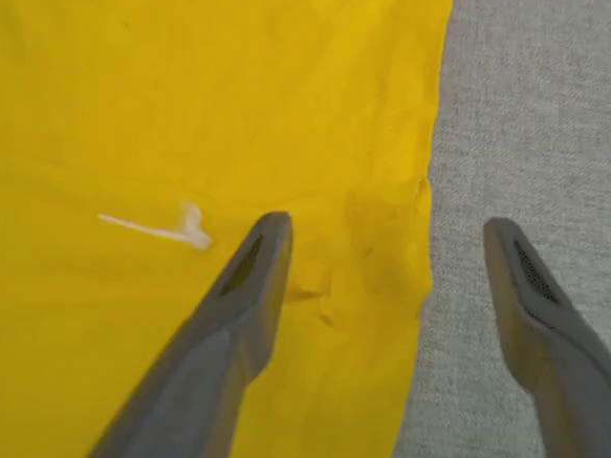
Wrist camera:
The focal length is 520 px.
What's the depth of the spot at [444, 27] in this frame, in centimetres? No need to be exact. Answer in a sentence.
The spot at [444, 27] has a depth from the camera of 15 cm.
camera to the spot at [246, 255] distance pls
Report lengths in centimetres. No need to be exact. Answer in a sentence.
In this image, the depth of the spot at [246, 255] is roughly 10 cm.
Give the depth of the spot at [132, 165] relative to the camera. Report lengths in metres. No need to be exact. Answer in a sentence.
Relative to the camera, the spot at [132, 165] sits at a depth of 0.14 m.
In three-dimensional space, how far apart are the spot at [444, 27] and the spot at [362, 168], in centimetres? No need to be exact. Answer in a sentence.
The actual distance between the spot at [444, 27] and the spot at [362, 168] is close to 5 cm.
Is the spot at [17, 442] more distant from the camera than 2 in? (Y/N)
Y.
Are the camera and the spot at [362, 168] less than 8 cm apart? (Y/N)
N.
